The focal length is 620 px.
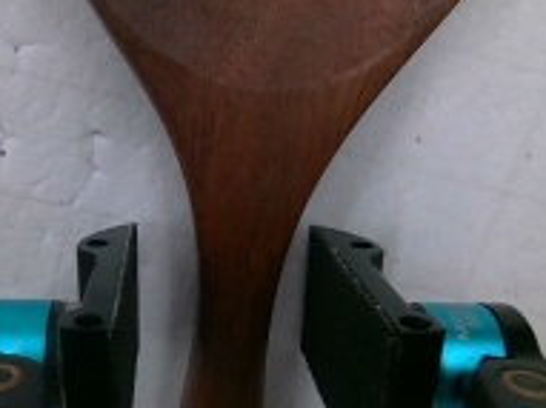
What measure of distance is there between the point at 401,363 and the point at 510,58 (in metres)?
0.060

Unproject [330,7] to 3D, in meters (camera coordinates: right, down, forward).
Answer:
(0.007, -0.024, 0.080)

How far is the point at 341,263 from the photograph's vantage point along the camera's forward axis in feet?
0.276

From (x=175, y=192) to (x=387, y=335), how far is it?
4.7 centimetres

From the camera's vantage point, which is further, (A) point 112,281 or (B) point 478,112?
(B) point 478,112

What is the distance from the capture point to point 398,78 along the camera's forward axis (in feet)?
0.346

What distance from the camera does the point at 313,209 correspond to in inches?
4.28

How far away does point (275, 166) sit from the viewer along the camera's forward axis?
0.084 m

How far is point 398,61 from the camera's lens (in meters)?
0.084

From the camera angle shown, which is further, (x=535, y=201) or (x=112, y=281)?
(x=535, y=201)

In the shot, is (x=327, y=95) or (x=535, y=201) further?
(x=535, y=201)

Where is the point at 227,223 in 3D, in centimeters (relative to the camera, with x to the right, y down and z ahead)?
(-0.6, 0.3, 8.5)

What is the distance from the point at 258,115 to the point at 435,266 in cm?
5.1

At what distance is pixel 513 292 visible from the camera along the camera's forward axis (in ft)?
0.395

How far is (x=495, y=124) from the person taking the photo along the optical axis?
0.111 metres

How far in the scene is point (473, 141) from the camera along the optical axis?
0.111m

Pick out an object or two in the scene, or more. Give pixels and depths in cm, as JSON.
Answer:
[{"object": "wooden spoon", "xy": [244, 261], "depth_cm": 8.7}]

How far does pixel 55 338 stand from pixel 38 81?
0.146 feet
